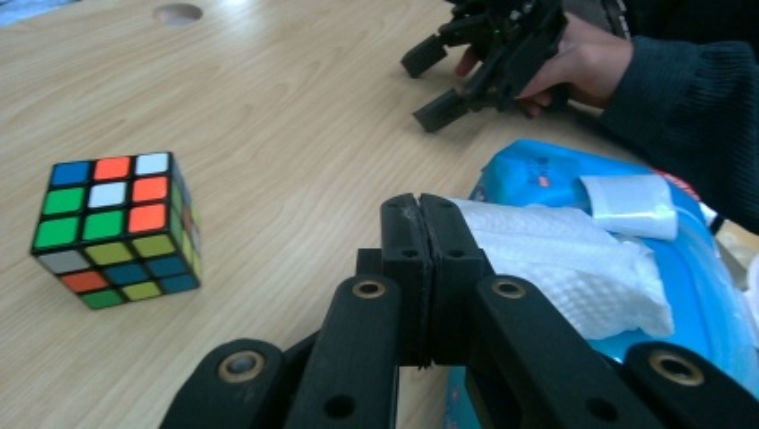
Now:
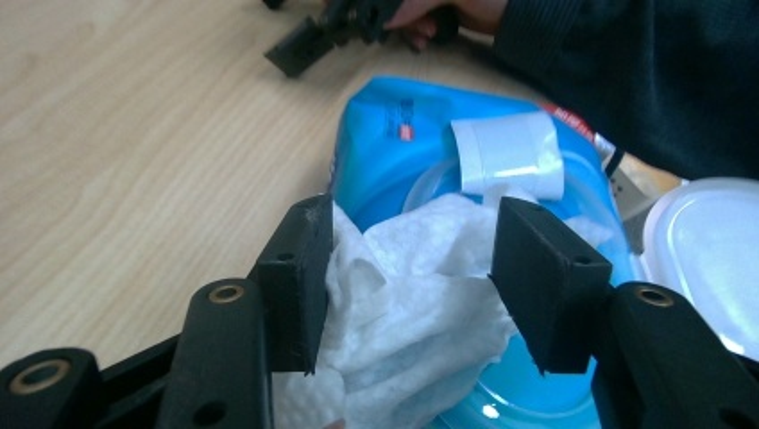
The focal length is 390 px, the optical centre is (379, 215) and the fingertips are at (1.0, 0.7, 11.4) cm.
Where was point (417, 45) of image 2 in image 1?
[532, 112]
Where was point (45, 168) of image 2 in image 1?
[260, 185]
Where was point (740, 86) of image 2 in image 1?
out of view
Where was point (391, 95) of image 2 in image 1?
[530, 153]
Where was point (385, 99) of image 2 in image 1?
[526, 156]
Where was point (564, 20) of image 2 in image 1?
[670, 100]
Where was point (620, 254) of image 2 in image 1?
[727, 287]
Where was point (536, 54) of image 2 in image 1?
[641, 126]
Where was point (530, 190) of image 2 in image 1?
[648, 230]
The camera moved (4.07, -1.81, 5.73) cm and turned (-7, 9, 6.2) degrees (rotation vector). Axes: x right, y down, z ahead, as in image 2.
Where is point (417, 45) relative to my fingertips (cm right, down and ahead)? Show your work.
Same point in image 1: (532, 112)
Lens distortion: small
Corrected for the turn = (532, 112) rotated by (7, -9, -6.2) degrees = (456, 52)
Disparity in x = 456 - 417 = 39 px
Pixels from centre = 456 - 379 = 77 px
Depth = (focal length * move right - pixels from centre * move ahead) / disparity = (390 * 4.07 - 77 * 5.73) / 39 = (1587.3 - 441.21) / 39 = 1146.09 / 39 = 29.4 cm
Right of the camera = (x - centre x) * depth / focal length = (417 - 379) * 29.4 / 390 = 2.9 cm
Down from the camera = (y - centre y) * depth / focal length = (45 - 215) * 29.4 / 390 = -12.8 cm
Offset = (right, down, depth) - fingertips = (2.9, -12.8, 29.4) - (1.0, 0.7, 11.4) = (1.9, -13.5, 18.0) cm
Between the fingers? no
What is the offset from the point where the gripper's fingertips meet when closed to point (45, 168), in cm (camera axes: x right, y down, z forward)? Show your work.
Same point in image 1: (260, 185)
Lens distortion: small
Corrected for the turn = (260, 185) rotated by (7, -9, -6.2) degrees = (181, 151)
Disparity in x = 181 - 45 = 136 px
Pixels from centre = 181 - 379 = -198 px
Depth = (focal length * move right - pixels from centre * move ahead) / disparity = (390 * 4.07 - (-198) * 5.73) / 136 = (1587.3 - (-1134.54)) / 136 = 2721.84 / 136 = 20.0 cm
Right of the camera ~ -17.3 cm
Down from the camera ~ -2.4 cm
Offset = (right, down, depth) - fingertips = (-17.3, -2.4, 20.0) - (1.0, 0.7, 11.4) = (-18.3, -3.1, 8.6) cm
Between the fingers? no
